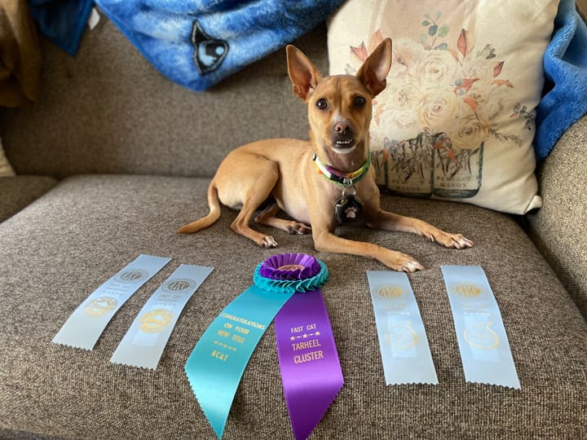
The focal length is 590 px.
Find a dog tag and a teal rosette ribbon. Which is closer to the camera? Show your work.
Dog tag: pixel (349, 208), depth ≈ 93.3 cm
Teal rosette ribbon: pixel (290, 274), depth ≈ 78.6 cm
Comparison: 78.6 < 93.3
Closer: teal rosette ribbon
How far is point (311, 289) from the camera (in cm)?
78.3
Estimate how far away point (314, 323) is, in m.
0.720
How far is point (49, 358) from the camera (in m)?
0.711
